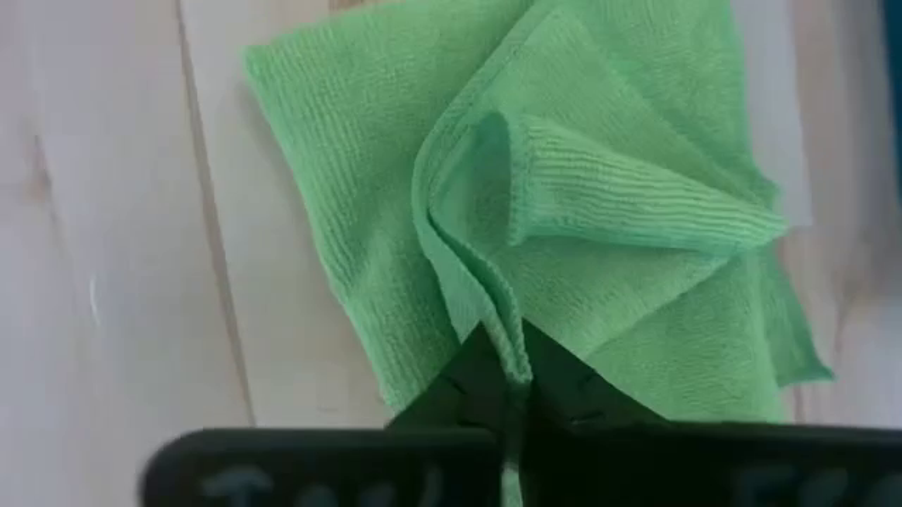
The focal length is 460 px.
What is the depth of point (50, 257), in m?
0.132
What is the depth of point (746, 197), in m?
0.141
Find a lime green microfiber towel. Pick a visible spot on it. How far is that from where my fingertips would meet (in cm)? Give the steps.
Where the fingertips would meet: pixel (498, 334), depth ≈ 10.9 cm
Lime green microfiber towel: pixel (512, 133), depth ≈ 11.6 cm
Forward = object depth − fingertip depth = 11.6 − 10.9 = 0.7 cm
Right of the fingertips ≈ 0.4 cm
Down from the fingertips ≈ -5.0 cm
Distance = √(forward² + right² + down²) = √(0.7² + 0.4² + (-5.0)²) = 5.1 cm
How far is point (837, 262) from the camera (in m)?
0.184
